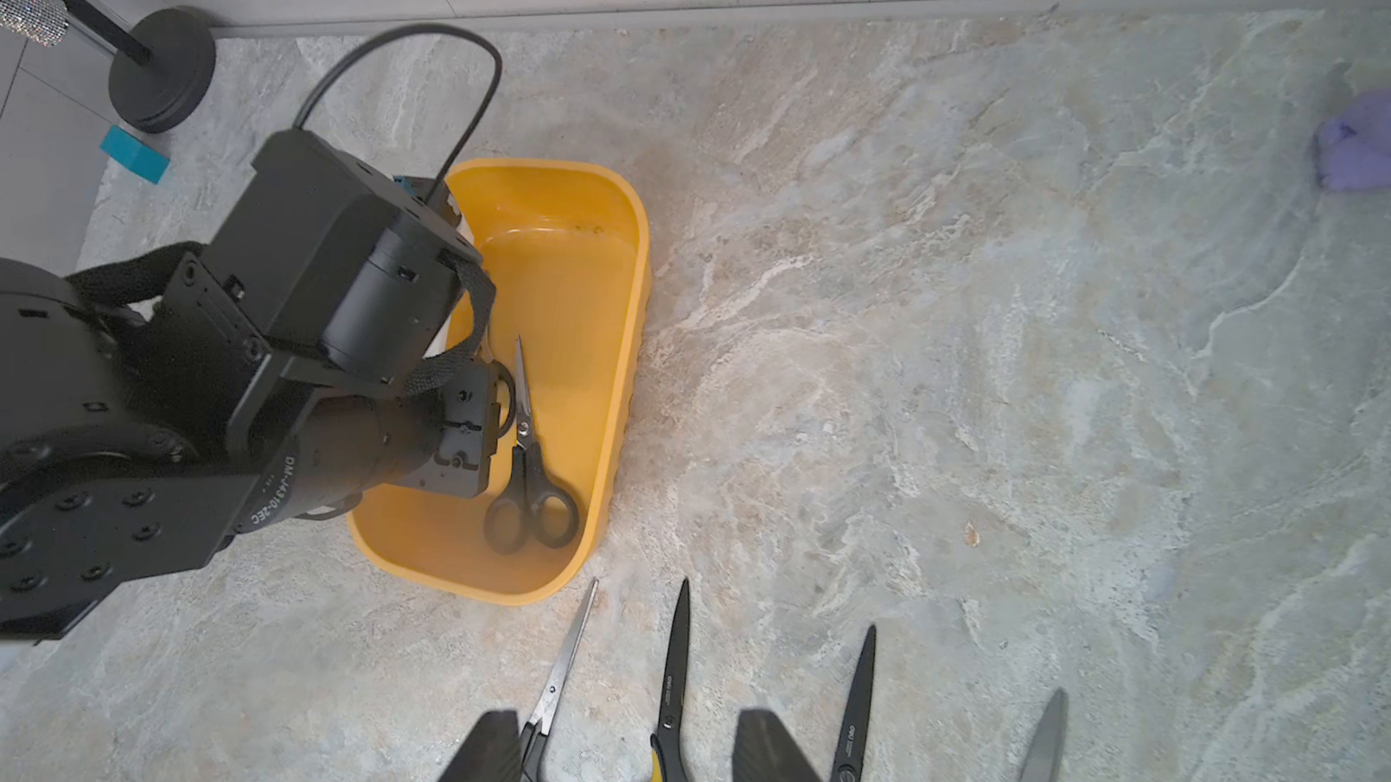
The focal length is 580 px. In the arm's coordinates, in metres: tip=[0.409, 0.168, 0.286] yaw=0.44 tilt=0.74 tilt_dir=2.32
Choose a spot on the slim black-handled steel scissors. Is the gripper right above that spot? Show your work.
Slim black-handled steel scissors: at (538, 508)
Where the gripper would land: (747, 602)
Offset right in the image ≈ -0.133 m
Offset up in the image ≈ 0.053 m
Image right, in the arm's axes = (cos(yaw), sin(yaw)) = (cos(0.44), sin(0.44)) = (0.905, 0.426)
Image up, in the arm's axes = (-sin(yaw), cos(yaw)) = (-0.426, 0.905)
Move = offset right × image right + offset up × image up = -0.133 × (0.905, 0.426) + 0.053 × (-0.426, 0.905) = (-0.143, -0.009) m
Goal = tip + move = (0.409, 0.168) + (-0.143, -0.009) = (0.266, 0.159) m
Distance to move = √((-0.143)² + (-0.009)²) = 0.143 m
Lined up (within 0.02 m)? 0.143 ≥ 0.02, so no
